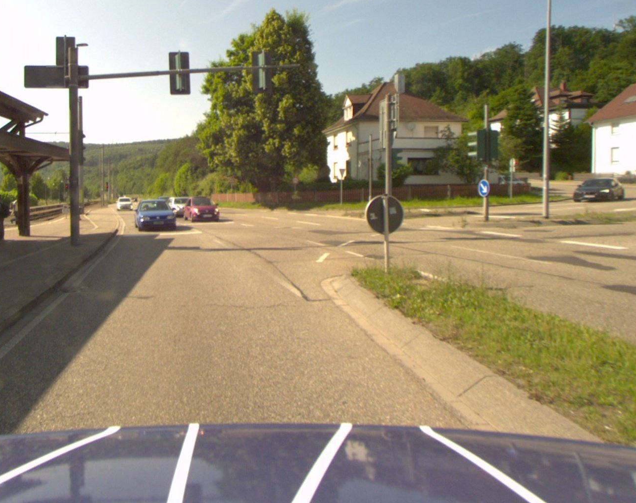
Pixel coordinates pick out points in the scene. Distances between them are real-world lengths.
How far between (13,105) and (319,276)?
11.9m

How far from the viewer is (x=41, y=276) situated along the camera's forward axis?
8.03 meters

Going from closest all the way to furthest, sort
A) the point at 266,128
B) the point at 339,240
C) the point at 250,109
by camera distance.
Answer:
1. the point at 339,240
2. the point at 266,128
3. the point at 250,109

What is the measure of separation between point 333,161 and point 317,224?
30676 mm

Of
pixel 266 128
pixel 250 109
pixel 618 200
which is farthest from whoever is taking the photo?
pixel 250 109

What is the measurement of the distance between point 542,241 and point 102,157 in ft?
191

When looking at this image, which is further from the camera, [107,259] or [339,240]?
[339,240]

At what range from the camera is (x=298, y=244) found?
45.8 ft

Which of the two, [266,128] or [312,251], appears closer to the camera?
[312,251]

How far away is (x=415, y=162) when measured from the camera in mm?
42549

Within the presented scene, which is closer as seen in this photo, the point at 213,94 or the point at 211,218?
the point at 211,218

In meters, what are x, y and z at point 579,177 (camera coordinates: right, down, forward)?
(26.35, -8.33, 56.99)

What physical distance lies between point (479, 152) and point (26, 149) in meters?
15.8

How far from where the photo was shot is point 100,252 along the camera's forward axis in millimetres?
12009

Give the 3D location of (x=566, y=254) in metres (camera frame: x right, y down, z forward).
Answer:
(5.15, -0.03, 11.88)

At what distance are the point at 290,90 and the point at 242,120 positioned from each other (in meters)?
5.08

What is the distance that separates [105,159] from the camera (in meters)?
68.8

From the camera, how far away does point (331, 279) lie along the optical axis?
8398mm

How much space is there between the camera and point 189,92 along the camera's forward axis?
532 inches

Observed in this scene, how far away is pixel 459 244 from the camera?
44.7 ft

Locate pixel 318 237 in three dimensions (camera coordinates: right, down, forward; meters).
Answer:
(-0.18, -0.49, 15.94)

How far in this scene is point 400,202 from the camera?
35.0 metres

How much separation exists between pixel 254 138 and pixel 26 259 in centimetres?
2860
